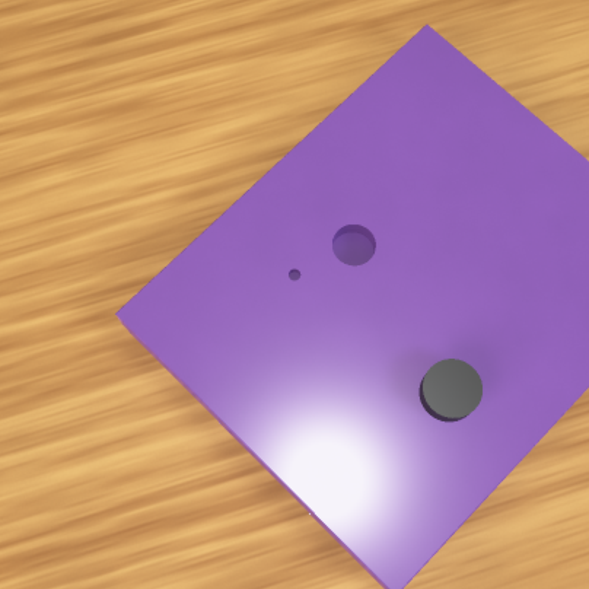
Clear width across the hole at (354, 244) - 1.7 centimetres
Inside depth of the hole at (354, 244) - 0.9 centimetres
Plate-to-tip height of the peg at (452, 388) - 1.0 centimetres
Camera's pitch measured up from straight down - 16°
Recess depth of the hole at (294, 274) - 0.4 centimetres
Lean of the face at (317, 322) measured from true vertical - 90°
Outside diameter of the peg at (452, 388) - 2.2 centimetres
